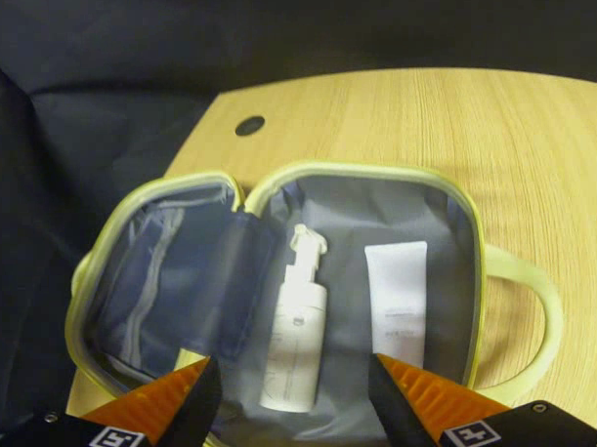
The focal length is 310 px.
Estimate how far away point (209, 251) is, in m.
0.352
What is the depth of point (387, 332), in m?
0.241
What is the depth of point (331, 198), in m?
0.328
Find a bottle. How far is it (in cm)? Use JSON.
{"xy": [289, 383], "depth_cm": 21.8}
